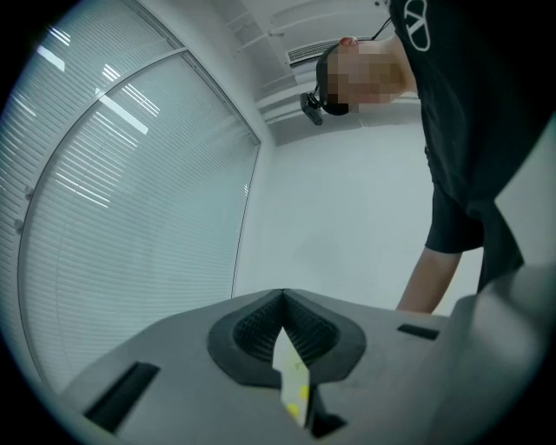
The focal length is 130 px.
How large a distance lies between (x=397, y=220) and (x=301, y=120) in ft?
5.805

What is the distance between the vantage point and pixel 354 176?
100.0cm

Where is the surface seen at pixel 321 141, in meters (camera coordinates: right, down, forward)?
(0.492, -0.924, 1.290)

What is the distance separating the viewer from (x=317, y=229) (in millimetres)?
1001

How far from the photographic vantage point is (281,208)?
121.7cm

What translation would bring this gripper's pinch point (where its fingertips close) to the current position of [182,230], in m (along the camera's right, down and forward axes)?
(-0.495, -0.015, 0.474)

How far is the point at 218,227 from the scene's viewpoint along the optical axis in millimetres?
792

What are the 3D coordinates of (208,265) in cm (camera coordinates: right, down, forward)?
(-41.0, 24.8, 69.6)

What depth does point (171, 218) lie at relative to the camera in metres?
0.533

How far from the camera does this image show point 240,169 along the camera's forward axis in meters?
1.002

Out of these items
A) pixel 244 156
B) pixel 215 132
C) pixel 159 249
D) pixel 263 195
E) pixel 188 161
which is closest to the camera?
pixel 159 249

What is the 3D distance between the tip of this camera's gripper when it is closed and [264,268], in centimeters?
104.0

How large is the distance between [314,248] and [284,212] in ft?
1.400

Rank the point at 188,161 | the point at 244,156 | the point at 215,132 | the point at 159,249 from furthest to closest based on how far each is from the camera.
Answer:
the point at 244,156 > the point at 215,132 > the point at 188,161 > the point at 159,249

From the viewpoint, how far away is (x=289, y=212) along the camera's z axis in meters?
1.162

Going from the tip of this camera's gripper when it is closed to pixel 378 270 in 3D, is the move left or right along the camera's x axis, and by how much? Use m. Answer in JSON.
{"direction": "right", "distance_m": 0.659}

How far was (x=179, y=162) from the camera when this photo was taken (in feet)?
1.849

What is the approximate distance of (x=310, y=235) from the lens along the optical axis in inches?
39.87

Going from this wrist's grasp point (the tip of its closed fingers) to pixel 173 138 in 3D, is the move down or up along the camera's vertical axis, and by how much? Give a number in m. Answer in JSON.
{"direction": "up", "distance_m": 0.506}

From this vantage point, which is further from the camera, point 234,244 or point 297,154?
point 297,154

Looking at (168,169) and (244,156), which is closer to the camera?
(168,169)

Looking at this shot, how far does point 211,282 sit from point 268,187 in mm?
1037

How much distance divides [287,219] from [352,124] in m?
1.359

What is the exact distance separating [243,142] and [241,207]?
0.600 metres

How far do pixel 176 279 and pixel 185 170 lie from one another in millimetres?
569

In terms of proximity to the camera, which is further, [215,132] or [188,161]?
[215,132]

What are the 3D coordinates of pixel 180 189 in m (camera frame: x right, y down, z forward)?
(-0.507, -0.173, 0.576)
